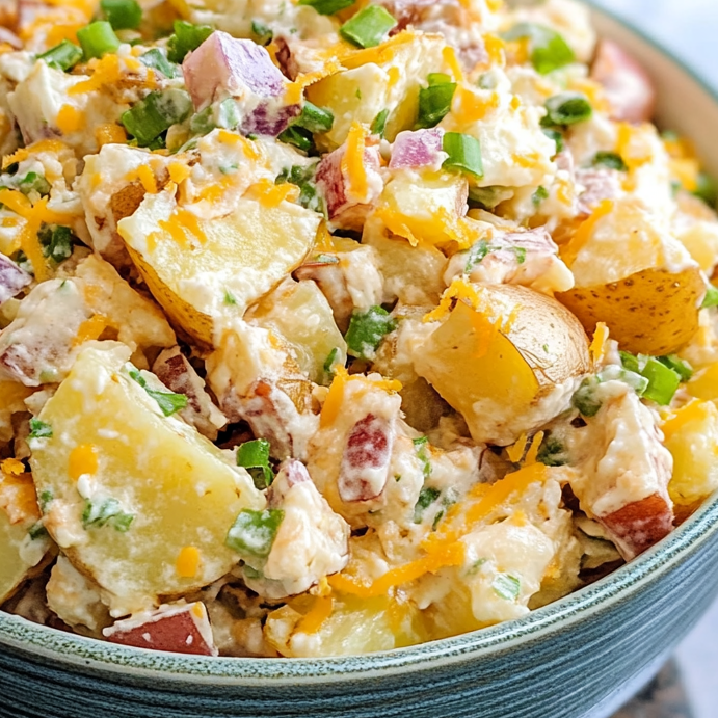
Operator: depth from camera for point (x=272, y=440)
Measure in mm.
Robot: About 355 millimetres.
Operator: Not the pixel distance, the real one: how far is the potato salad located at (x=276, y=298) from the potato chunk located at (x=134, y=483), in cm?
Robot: About 4.6 centimetres.
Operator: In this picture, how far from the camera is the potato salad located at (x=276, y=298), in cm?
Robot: About 36.6 centimetres.
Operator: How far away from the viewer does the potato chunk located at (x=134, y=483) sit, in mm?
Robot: About 348 millimetres.
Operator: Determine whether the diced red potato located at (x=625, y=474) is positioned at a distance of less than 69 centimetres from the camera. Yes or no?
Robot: Yes.
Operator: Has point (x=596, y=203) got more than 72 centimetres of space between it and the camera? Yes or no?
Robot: No.
